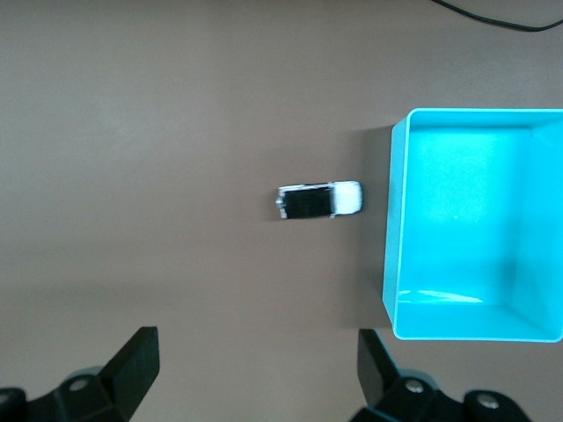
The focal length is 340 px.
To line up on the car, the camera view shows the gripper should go up.
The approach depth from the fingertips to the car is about 36.7 cm.
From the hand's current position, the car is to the right.
